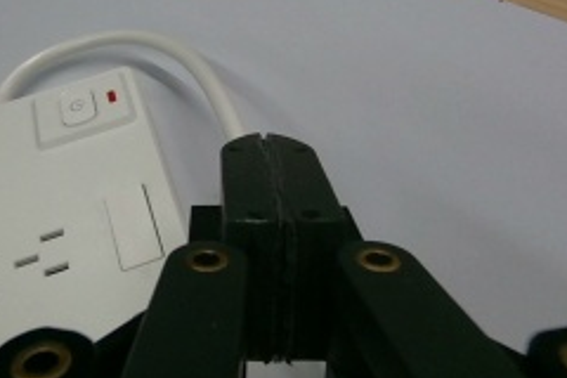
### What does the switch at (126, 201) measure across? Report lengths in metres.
Around 0.014 m across.

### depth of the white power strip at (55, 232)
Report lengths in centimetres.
Roughly 16.8 cm from the viewpoint.

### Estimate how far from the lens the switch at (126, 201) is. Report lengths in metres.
About 0.171 m.

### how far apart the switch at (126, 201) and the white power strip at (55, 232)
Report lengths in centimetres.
About 2.5 cm.

